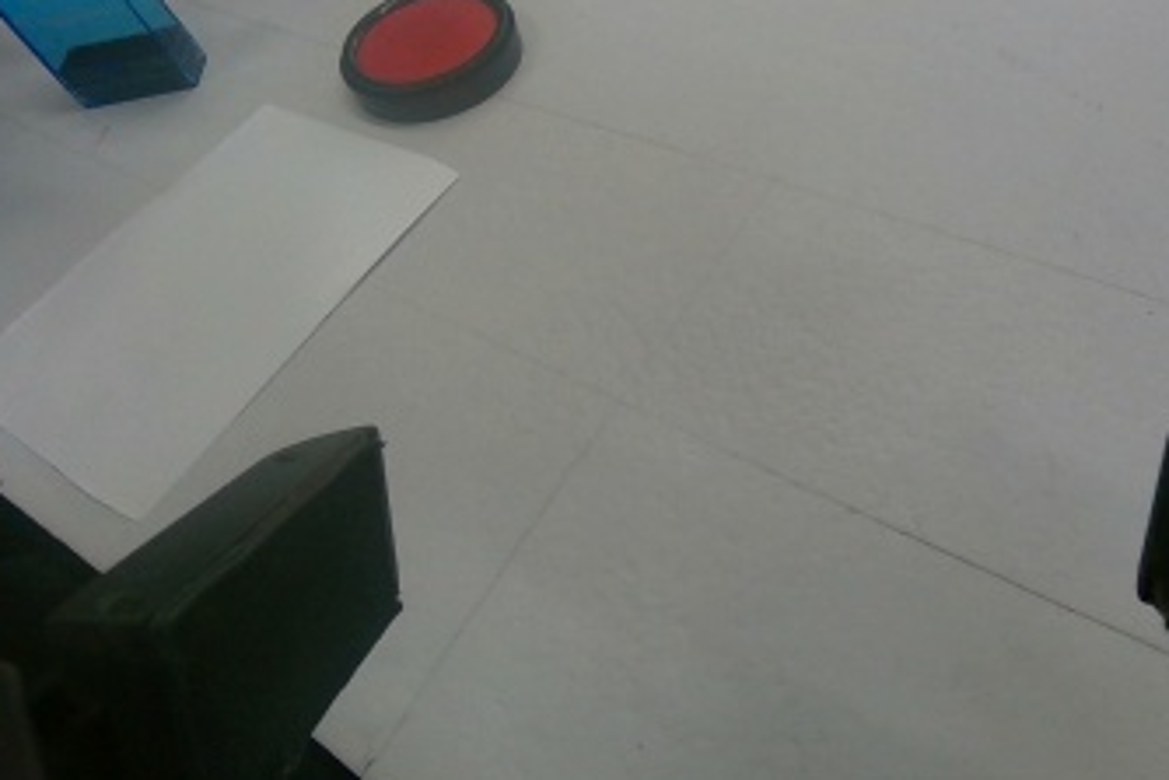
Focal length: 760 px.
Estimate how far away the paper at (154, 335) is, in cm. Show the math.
Physical size ≈ 14.4 cm
Edge pixels: (42, 456), (343, 134)
Size in the image = √((343 - 42)² + (456 - 134)²) = 441 px
Depth = focal length × physical size / size in the image = 760 × 14.4 / 441 = 24.8 cm
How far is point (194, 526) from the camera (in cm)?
6.8
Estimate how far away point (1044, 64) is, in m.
0.25
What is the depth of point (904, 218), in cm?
22.8
